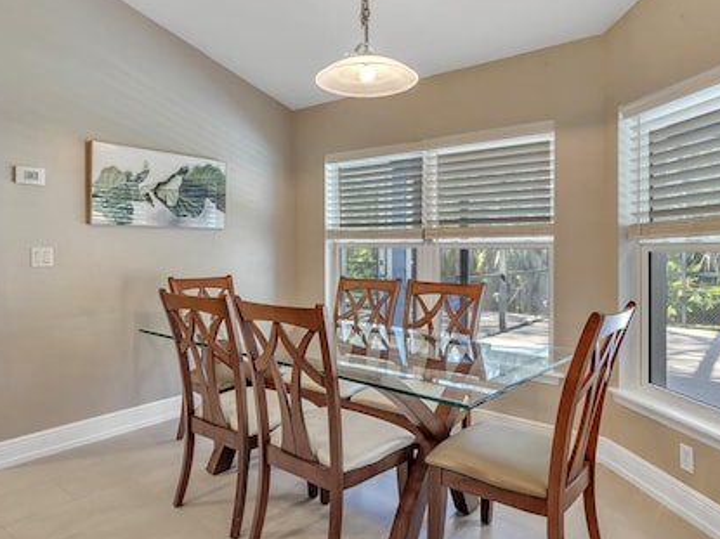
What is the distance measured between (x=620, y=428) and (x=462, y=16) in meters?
2.44

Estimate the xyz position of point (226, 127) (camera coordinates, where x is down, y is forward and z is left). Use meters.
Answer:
(-1.11, 3.90, 1.05)

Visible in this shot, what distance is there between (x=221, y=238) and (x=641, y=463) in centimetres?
299

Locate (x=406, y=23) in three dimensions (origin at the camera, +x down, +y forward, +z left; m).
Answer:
(-1.46, 3.03, -0.27)

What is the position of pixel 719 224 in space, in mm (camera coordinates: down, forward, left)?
(-200, 2343, -1534)

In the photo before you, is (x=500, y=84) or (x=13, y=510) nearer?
(x=13, y=510)

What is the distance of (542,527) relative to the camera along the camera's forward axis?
237 centimetres

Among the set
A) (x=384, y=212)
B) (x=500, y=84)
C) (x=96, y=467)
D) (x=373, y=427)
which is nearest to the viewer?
(x=373, y=427)

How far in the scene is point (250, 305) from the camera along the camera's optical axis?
1.89 metres

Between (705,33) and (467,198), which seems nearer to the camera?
(705,33)

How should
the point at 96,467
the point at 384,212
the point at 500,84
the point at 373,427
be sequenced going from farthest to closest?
the point at 384,212
the point at 500,84
the point at 96,467
the point at 373,427

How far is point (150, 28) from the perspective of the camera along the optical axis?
3.33 meters

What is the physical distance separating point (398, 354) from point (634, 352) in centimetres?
134

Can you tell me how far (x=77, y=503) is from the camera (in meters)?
2.42

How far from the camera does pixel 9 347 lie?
276 centimetres

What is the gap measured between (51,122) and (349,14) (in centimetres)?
187

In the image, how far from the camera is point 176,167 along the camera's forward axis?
11.6ft

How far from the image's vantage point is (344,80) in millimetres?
2227

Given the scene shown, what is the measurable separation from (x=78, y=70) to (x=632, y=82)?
315cm

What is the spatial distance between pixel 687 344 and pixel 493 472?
1408 mm

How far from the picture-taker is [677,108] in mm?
2565

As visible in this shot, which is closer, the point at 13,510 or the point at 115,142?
the point at 13,510

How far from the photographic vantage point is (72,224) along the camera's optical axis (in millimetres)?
3019
